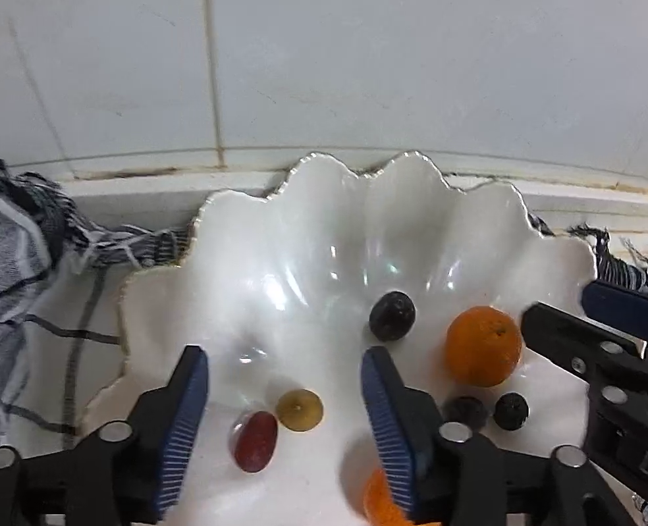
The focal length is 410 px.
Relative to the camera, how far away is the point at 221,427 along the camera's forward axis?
0.18 meters

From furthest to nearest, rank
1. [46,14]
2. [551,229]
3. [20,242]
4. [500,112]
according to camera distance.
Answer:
[551,229], [500,112], [20,242], [46,14]

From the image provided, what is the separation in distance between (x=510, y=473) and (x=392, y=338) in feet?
0.52

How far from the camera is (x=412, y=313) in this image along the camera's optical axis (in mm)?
226

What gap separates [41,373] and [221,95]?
19.4 cm

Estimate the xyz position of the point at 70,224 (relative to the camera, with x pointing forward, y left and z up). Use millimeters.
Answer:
(221, 161, 24)

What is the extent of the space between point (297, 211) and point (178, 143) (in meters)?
0.09

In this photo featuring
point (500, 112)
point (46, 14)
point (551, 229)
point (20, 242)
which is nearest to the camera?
point (46, 14)

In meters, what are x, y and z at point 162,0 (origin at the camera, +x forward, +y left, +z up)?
(0.153, 0.075, 0.126)

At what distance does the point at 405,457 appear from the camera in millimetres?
77

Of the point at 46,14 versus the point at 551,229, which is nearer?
the point at 46,14

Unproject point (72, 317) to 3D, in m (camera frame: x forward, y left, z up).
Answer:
(0.222, 0.159, -0.036)

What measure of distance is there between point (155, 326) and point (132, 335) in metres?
0.01

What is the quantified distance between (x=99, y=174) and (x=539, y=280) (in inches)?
11.63

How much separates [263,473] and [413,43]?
9.29 inches

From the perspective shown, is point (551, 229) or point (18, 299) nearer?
point (18, 299)

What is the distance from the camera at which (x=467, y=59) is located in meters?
0.20

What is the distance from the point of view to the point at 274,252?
217mm

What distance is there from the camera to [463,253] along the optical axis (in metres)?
0.25

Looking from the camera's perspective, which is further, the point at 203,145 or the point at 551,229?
the point at 551,229

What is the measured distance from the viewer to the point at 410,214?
0.804ft

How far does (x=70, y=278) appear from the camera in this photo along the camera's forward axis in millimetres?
228

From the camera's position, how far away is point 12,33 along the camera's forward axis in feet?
0.46
